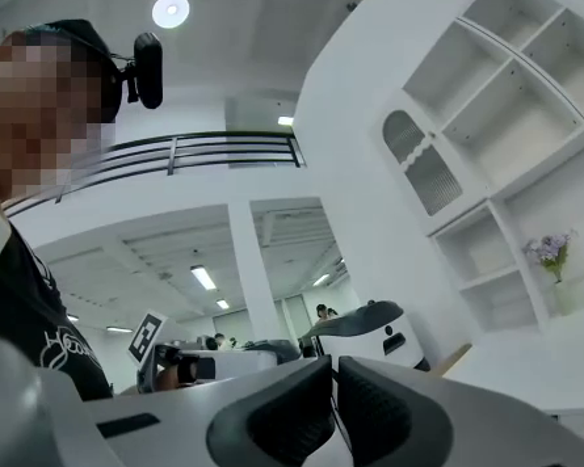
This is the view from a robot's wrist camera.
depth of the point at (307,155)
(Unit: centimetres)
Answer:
It's about 255.0 cm away.
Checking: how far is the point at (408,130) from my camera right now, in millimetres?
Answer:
About 766 mm.
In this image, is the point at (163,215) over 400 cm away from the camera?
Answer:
no
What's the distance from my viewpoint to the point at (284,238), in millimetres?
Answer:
About 3514 mm from the camera.
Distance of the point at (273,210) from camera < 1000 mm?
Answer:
no
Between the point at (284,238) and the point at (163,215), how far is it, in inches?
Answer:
78.5 in or so.
